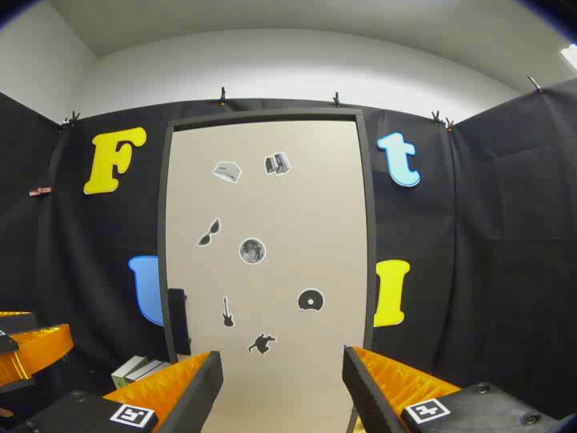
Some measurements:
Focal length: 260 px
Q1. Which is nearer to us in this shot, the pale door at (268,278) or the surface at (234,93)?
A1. the pale door at (268,278)

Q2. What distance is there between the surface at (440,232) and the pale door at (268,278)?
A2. 37.4 inches

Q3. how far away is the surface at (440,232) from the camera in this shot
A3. 40.8 inches

